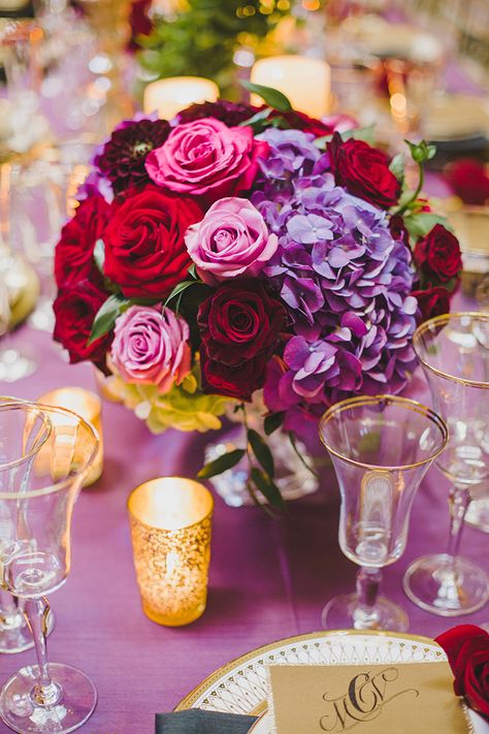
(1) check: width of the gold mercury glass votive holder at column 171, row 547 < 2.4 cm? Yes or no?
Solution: No.
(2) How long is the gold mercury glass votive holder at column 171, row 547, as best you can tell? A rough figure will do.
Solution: Looks like 10 cm.
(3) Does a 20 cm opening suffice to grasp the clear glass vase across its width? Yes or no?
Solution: Yes.
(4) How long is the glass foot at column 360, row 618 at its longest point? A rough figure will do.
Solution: Roughly 6 cm.
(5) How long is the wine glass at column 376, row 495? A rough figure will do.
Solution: I make the wine glass at column 376, row 495 about 16 cm.
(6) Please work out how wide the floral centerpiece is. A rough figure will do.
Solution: It measures about 28 cm.
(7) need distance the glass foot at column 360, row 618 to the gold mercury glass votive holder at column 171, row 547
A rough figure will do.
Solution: Just about 15 cm.
